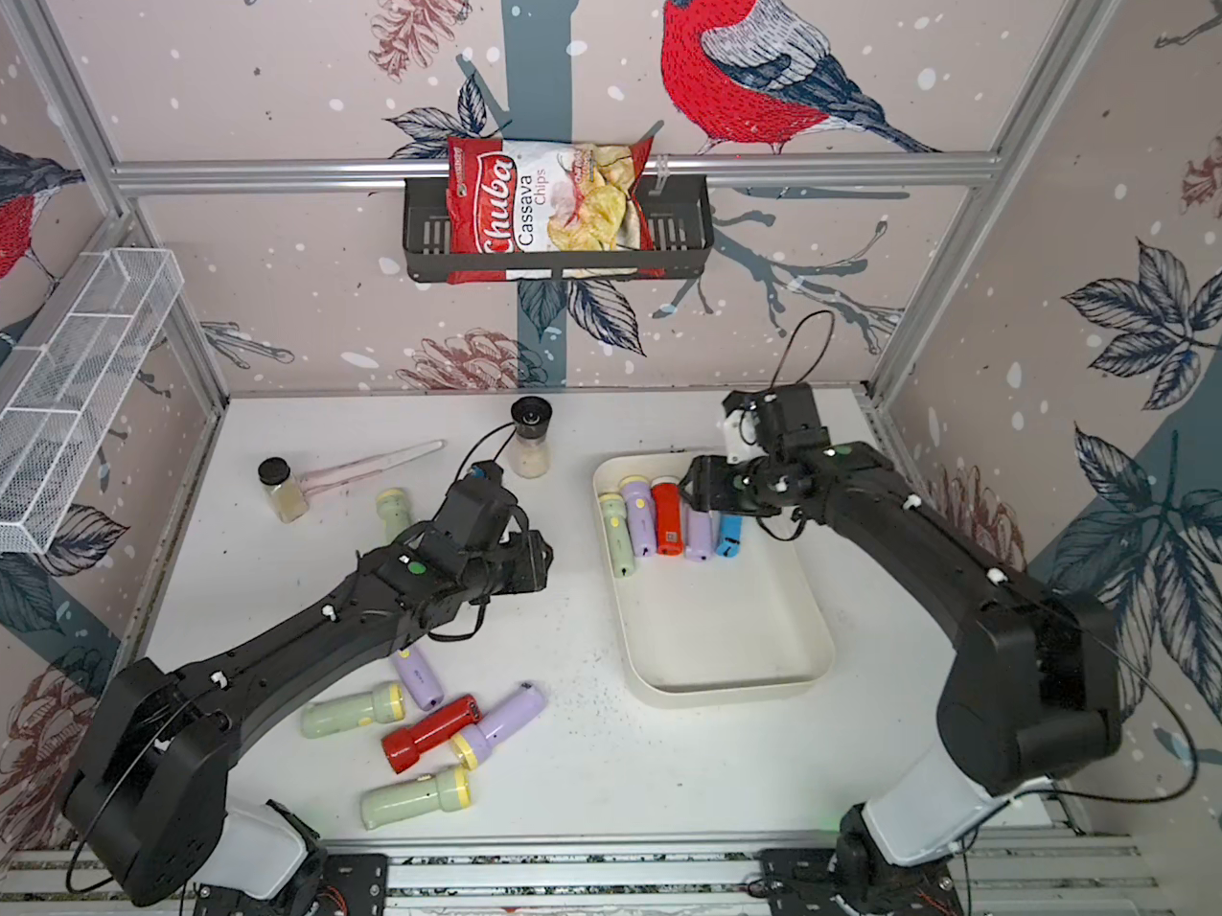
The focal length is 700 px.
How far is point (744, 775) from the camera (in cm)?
83.6
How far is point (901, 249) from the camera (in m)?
1.064
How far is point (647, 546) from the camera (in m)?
0.997
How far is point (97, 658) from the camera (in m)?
0.936
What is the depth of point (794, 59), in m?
0.872
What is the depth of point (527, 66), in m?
0.885
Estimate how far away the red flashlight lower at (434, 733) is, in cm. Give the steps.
Edges: (386, 758), (481, 708)
Actual size ≈ 12.3 cm
Size in the image = sqrt((481 - 386)^2 + (758 - 708)^2) = 107 px
Depth = focal length * actual size / size in the image = 700 * 12.3 / 107 = 80.5 cm
